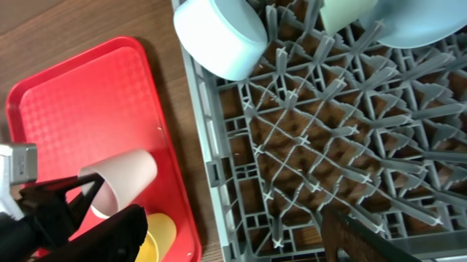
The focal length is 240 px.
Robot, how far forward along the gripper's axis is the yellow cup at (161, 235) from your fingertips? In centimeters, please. Looks like 16.2 centimetres.
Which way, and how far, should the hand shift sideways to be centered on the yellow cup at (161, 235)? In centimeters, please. My estimate is 9.6 centimetres to the left.
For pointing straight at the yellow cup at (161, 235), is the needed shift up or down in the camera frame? Down, in the image.
